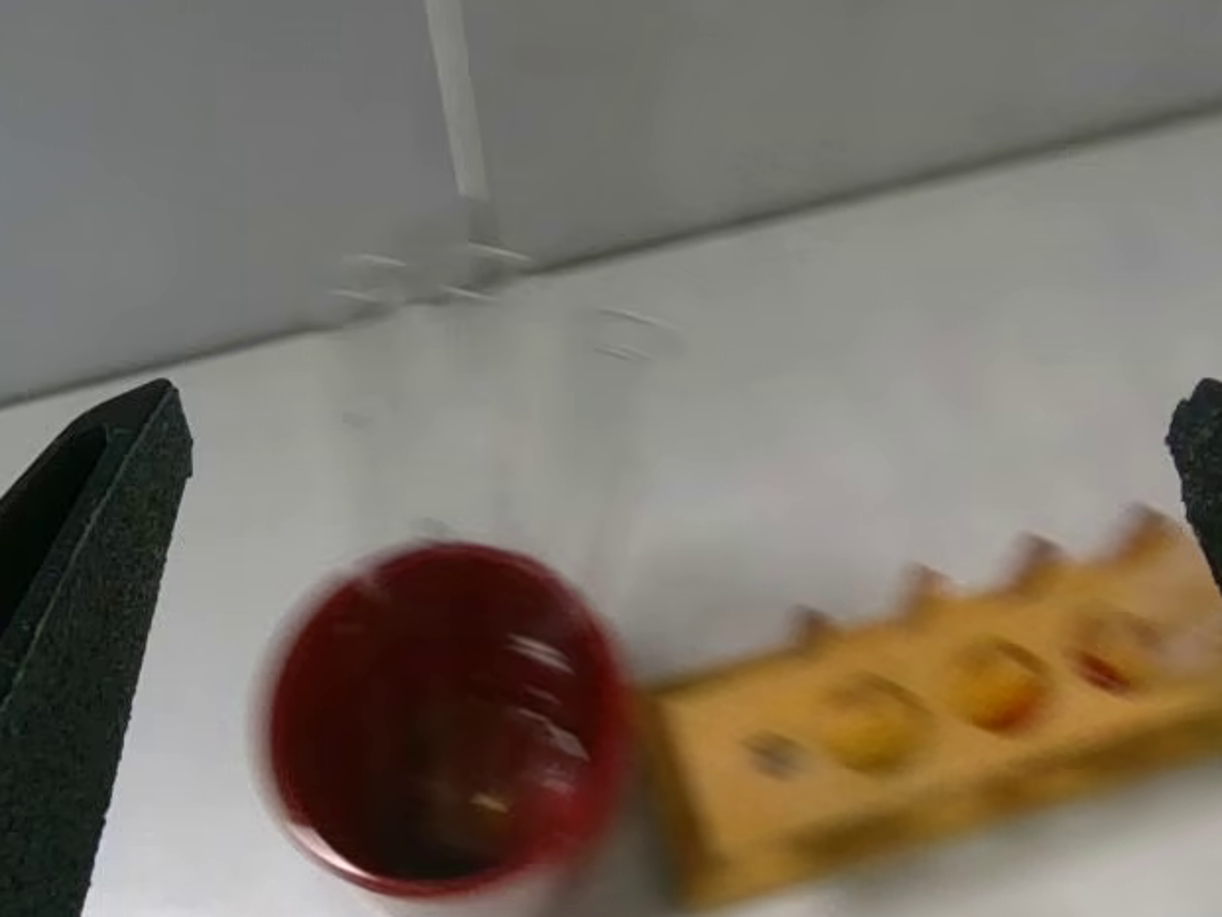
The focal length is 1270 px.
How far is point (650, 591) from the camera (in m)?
0.39
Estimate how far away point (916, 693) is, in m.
0.28
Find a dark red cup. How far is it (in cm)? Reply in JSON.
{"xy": [449, 742], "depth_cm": 34.5}
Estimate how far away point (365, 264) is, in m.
0.43
